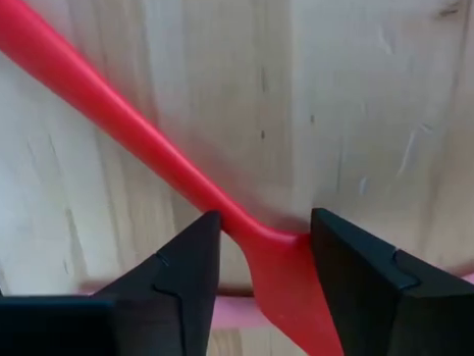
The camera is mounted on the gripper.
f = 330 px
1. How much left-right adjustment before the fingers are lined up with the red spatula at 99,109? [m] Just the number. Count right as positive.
-0.050
